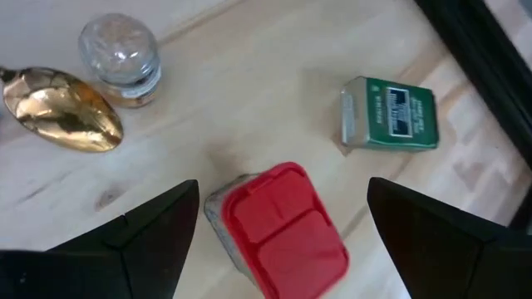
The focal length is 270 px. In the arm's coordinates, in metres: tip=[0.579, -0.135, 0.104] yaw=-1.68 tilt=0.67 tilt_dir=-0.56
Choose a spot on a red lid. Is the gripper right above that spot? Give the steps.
Red lid: at (278, 223)
Spot straight below the gripper: (273, 197)
Offset right in the image ≈ 0.002 m
Offset up in the image ≈ -0.012 m
Image right, in the arm's axes = (cos(yaw), sin(yaw)) = (cos(-1.68), sin(-1.68)) = (-0.109, -0.994)
Image up, in the arm's axes = (-sin(yaw), cos(yaw)) = (0.994, -0.109)
Move = offset right · image right + offset up · image up = 0.002 · (-0.109, -0.994) + (-0.012) · (0.994, -0.109) = (-0.012, -0.001) m
New position = tip + move = (0.579, -0.135) + (-0.012, -0.001) = (0.567, -0.136) m
Length of the move = √((-0.012)² + (-0.001)²) = 0.012 m
Lined up (within 0.02 m)? 0.012 < 0.02, so yes
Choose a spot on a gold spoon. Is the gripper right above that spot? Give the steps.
Gold spoon: at (56, 105)
Spot straight below the gripper: (273, 197)
Offset right in the image ≈ -0.117 m
Offset up in the image ≈ 0.055 m
Image right, in the arm's axes = (cos(yaw), sin(yaw)) = (cos(-1.68), sin(-1.68)) = (-0.109, -0.994)
Image up, in the arm's axes = (-sin(yaw), cos(yaw)) = (0.994, -0.109)
Move = offset right · image right + offset up · image up = -0.117 · (-0.109, -0.994) + 0.055 · (0.994, -0.109) = (0.067, 0.110) m
New position = tip + move = (0.579, -0.135) + (0.067, 0.110) = (0.646, -0.025) m
Length of the move = √(0.067² + 0.110²) = 0.129 m
Lined up (within 0.02 m)? 0.129 ≥ 0.02, so no
